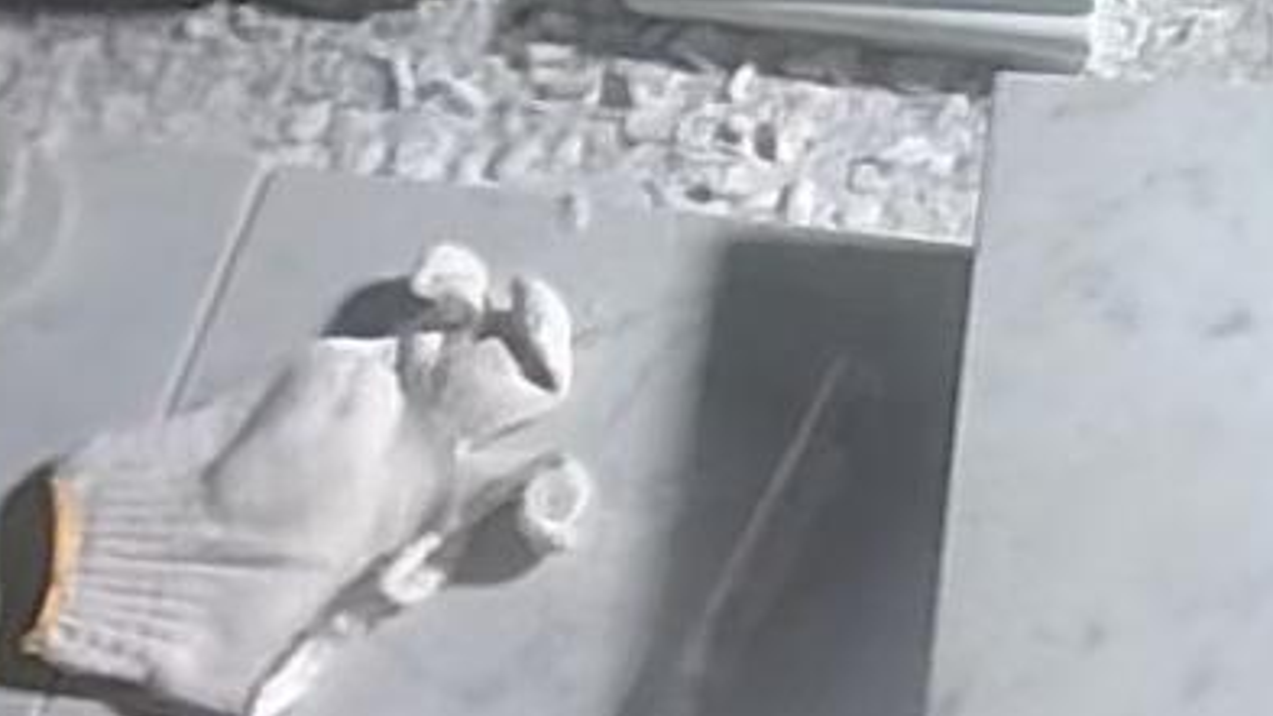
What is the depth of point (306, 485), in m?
0.504
